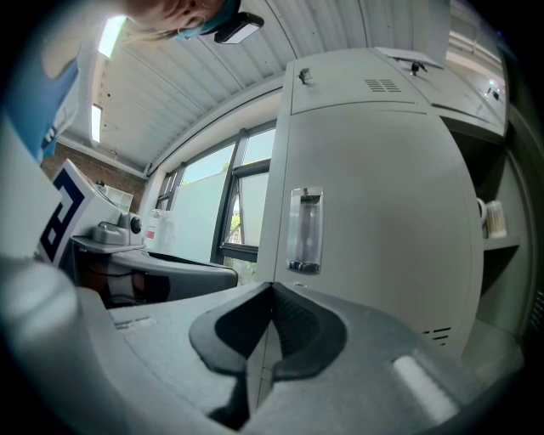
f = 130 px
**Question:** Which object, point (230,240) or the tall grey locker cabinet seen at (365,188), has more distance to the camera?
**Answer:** Point (230,240).

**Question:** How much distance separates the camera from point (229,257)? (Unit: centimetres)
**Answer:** 113.7 cm.

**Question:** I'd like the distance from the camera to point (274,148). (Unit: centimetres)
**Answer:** 21.5 cm.

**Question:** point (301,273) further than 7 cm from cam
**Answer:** Yes.

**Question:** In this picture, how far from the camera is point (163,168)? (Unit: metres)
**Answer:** 2.586 m.

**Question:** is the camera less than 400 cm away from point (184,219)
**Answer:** Yes.

